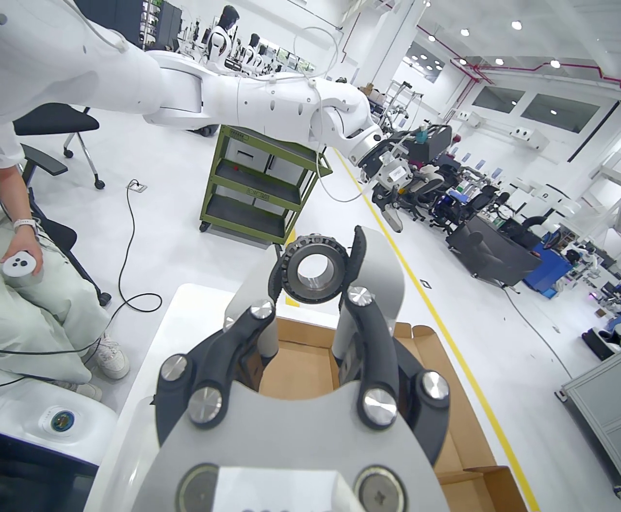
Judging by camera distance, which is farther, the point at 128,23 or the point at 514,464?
the point at 128,23

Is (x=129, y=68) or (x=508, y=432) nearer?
(x=129, y=68)

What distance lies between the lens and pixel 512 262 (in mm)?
2837

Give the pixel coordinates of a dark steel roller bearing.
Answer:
(314,275)

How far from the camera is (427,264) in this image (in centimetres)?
285.6

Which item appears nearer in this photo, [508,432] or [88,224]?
[88,224]

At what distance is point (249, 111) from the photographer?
1.270 ft

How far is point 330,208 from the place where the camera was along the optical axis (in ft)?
9.27

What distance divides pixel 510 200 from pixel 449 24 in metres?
4.20

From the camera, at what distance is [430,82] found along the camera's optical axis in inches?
239.59

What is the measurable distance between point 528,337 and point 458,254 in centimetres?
134.9

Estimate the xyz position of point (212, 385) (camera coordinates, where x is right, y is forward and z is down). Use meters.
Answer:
(-0.024, 0.061, 0.038)

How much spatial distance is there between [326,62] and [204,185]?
5449 mm

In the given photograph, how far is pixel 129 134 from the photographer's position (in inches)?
89.71

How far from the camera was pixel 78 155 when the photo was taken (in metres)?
1.73

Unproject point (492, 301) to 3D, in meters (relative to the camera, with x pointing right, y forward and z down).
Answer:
(2.428, 2.831, 0.735)

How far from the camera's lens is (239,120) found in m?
0.40

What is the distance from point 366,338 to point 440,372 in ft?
2.07
